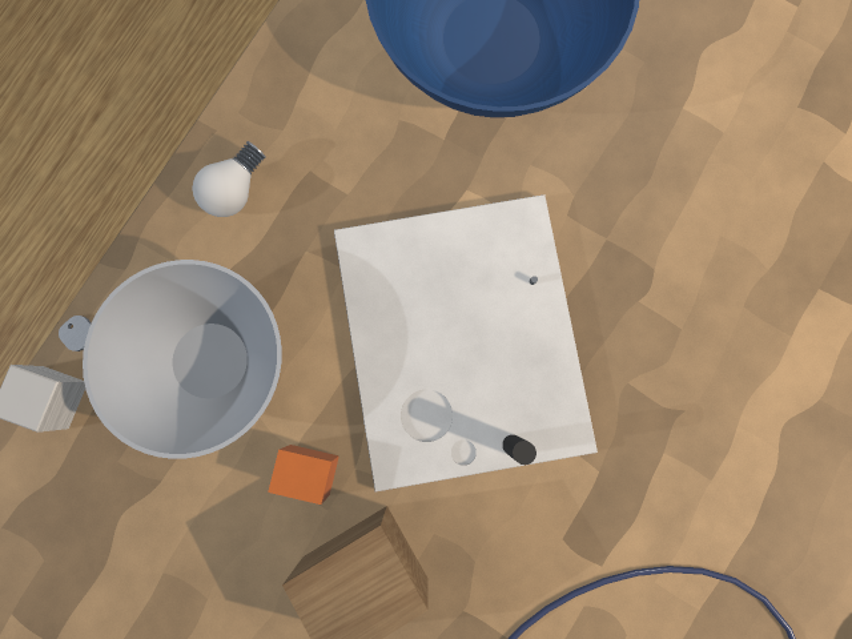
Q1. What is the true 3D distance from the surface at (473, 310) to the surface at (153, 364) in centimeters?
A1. 22.3

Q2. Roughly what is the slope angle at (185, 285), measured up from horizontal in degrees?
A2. 55

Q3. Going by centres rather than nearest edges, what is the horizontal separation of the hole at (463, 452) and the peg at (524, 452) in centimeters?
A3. 3.4

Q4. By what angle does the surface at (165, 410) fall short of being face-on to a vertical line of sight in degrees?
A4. 51

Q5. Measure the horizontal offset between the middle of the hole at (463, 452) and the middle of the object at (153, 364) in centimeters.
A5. 18.9

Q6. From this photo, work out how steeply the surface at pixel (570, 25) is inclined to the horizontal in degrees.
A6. 40

